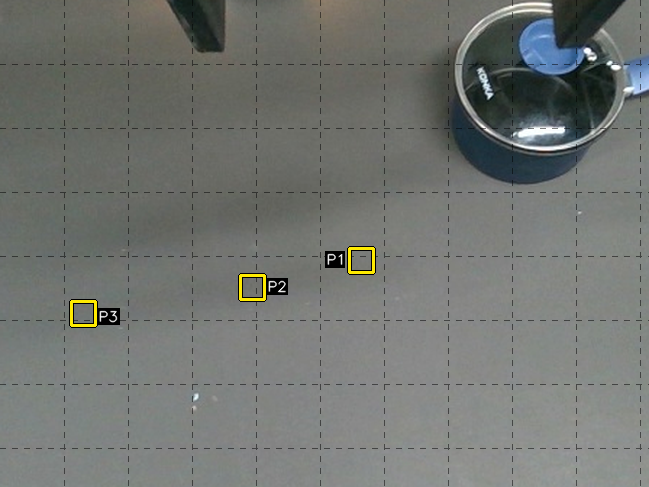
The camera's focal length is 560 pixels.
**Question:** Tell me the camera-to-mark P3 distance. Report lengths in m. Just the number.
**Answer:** 0.613

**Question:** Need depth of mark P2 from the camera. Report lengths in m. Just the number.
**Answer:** 0.605

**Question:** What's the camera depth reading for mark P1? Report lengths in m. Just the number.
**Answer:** 0.603

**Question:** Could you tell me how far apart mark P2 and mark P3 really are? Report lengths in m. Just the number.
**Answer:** 0.184

